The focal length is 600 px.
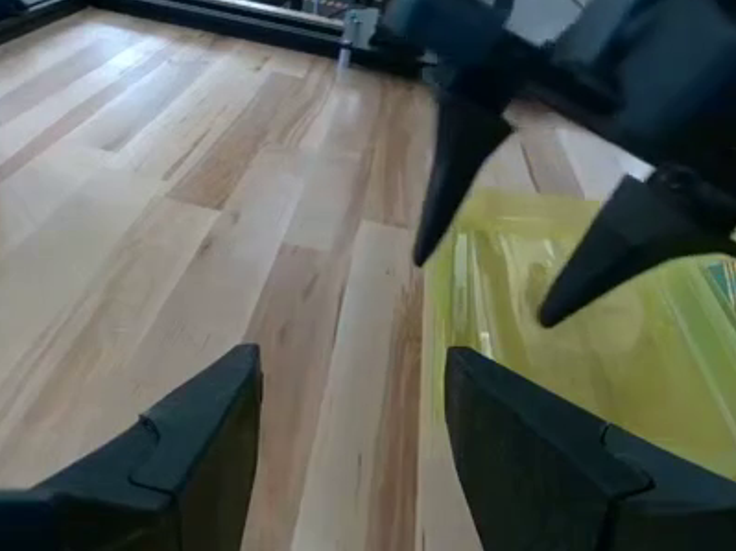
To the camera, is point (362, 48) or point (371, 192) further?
point (362, 48)

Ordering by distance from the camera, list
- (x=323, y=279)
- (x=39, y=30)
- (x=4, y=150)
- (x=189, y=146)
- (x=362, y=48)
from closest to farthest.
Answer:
(x=323, y=279), (x=4, y=150), (x=189, y=146), (x=39, y=30), (x=362, y=48)

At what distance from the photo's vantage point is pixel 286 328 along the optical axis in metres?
0.293

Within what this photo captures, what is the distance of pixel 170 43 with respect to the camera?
2.033 ft

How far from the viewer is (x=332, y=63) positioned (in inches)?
26.23

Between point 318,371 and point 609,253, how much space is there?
0.131 m

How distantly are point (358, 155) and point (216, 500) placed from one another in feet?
1.407

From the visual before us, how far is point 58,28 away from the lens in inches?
23.13

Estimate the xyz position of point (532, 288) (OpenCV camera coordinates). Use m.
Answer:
(0.097, 0.008, 0.371)

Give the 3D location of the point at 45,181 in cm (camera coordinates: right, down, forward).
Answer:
(-20.2, -5.9, 35.3)

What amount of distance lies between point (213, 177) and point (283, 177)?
0.051 m

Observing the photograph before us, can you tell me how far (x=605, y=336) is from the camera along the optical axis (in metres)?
0.348

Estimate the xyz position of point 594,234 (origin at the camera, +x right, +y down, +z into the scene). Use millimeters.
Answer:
(87, -16, 240)

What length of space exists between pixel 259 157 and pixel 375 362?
21.8 cm

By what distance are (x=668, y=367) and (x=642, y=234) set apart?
13.6cm

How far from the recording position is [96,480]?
57 millimetres

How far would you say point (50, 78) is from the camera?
48.5cm

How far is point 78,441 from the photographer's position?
0.700 ft

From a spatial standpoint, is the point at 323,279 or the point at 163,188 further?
the point at 163,188

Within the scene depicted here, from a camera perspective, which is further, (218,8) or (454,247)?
(218,8)

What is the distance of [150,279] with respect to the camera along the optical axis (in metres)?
0.300

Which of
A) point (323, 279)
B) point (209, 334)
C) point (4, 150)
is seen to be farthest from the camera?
point (4, 150)
